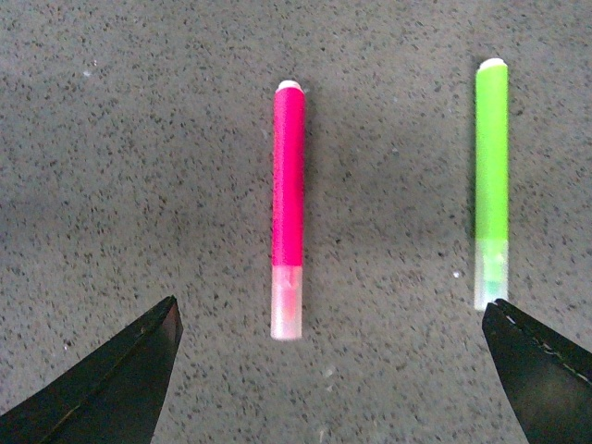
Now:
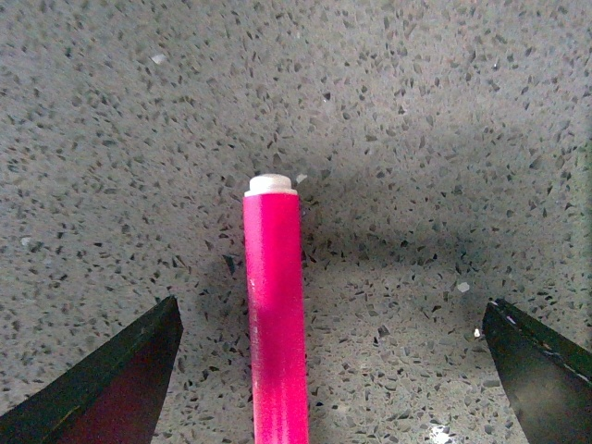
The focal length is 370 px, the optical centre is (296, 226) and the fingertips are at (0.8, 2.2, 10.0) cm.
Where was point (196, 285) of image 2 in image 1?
[245, 144]
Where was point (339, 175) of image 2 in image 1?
[327, 90]
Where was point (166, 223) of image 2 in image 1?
[231, 110]
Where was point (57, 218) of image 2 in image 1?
[171, 106]
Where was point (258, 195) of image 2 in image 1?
[283, 89]
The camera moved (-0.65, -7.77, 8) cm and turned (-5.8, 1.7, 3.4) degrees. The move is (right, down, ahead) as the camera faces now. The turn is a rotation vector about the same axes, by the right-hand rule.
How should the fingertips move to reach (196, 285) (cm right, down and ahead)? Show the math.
Match in image 1: (245, 144)
Lens distortion: small
Corrected for the turn = (245, 144) rotated by (5.8, -1.7, -3.4) degrees = (226, 107)
Parallax in y = 107 - 285 = -178 px
Pixels from centre = 107 - 226 = -119 px
Depth = (focal length × move down - pixels from centre × move ahead) / parallax = (370 × (-7.77) - (-119) × 8) / (-178) = (-2874.9 - (-952)) / (-178) = -1922.9 / (-178) = 10.8 cm
Right of the camera = (x - centre x) × depth / focal length = (196 - 296) × 10.8 / 370 = -2.9 cm
Down from the camera = (y - centre y) × depth / focal length = (285 - 226) × 10.8 / 370 = 1.7 cm
Offset = (right, down, depth) - fingertips = (-2.9, 1.7, 10.8) - (0.8, 2.2, 10.0) = (-3.7, -0.5, 0.8) cm
Between the fingers? maybe
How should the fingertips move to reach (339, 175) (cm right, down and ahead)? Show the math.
Match in image 1: (327, 90)
Lens distortion: small
Corrected for the turn = (327, 90) rotated by (5.8, -1.7, -3.4) degrees = (307, 45)
Parallax in y = 45 - 175 = -130 px
Pixels from centre = 45 - 226 = -181 px
Depth = (focal length × move down - pixels from centre × move ahead) / parallax = (370 × (-7.77) - (-181) × 8) / (-130) = (-2874.9 - (-1448)) / (-130) = -1426.9 / (-130) = 11.0 cm
Right of the camera = (x - centre x) × depth / focal length = (339 - 296) × 11.0 / 370 = 1.3 cm
Down from the camera = (y - centre y) × depth / focal length = (175 - 226) × 11.0 / 370 = -1.5 cm
Offset = (right, down, depth) - fingertips = (1.3, -1.5, 11.0) - (0.8, 2.2, 10.0) = (0.5, -3.7, 1.0) cm
Between the fingers? no
